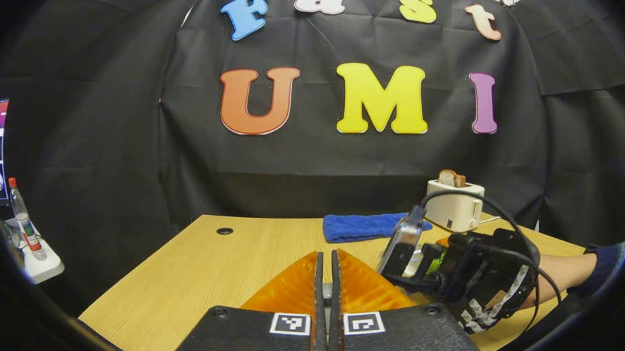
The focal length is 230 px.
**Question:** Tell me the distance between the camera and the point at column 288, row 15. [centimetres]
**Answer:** 73.6

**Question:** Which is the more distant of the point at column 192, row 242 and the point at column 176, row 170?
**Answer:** point at column 176, row 170

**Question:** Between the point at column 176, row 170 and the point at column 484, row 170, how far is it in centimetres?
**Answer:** 125.6

